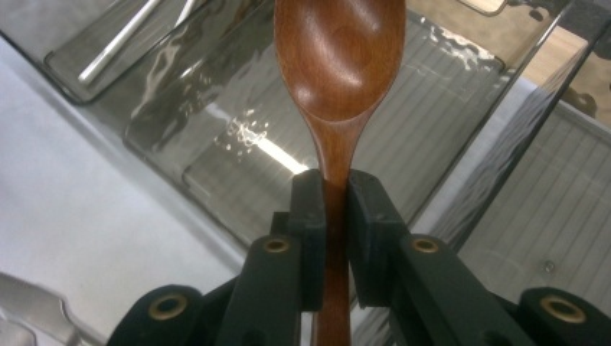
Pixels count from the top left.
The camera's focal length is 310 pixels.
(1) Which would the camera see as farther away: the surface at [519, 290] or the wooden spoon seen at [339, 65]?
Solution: surface at [519, 290]
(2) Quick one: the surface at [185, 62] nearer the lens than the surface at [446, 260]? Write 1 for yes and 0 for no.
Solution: 0
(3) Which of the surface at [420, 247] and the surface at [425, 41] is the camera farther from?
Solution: surface at [425, 41]
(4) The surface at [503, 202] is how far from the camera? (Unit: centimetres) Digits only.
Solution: 23.2
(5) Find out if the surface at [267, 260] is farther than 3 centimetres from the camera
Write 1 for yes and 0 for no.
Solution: 1
